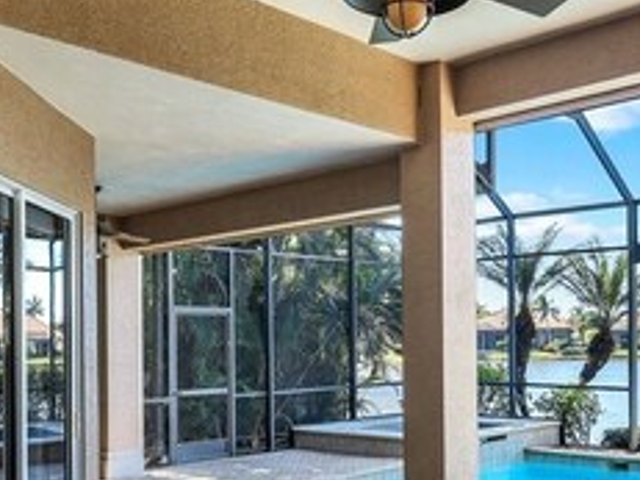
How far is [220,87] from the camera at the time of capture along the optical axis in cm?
494

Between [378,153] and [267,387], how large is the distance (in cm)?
562

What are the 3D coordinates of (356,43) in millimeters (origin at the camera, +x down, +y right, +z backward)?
(-1296, 274, -5723)

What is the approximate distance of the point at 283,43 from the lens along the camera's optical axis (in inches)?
208

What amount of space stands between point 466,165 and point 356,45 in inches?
47.3

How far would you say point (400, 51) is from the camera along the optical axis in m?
5.81

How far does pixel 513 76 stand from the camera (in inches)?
224

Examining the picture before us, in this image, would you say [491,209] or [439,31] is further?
[491,209]

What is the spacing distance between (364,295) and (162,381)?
3577mm

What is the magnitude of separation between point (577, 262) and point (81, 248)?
756cm

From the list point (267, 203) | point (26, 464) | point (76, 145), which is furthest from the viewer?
point (267, 203)

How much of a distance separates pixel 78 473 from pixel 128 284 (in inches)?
176

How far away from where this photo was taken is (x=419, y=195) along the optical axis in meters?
6.08

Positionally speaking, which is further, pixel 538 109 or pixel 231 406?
pixel 231 406

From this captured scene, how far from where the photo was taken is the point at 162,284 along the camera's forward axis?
1057 centimetres

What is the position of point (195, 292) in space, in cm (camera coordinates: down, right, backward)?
(73, -159, -1082)

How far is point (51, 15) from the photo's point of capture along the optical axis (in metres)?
4.20

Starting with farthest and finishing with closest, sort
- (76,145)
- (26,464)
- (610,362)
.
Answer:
(610,362) → (76,145) → (26,464)

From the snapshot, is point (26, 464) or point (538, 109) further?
point (538, 109)

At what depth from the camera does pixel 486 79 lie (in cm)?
587

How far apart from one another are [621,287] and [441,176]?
6.07m

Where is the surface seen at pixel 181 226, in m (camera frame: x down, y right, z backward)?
(-0.10, -1.45, -9.05)

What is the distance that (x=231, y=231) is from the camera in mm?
8437
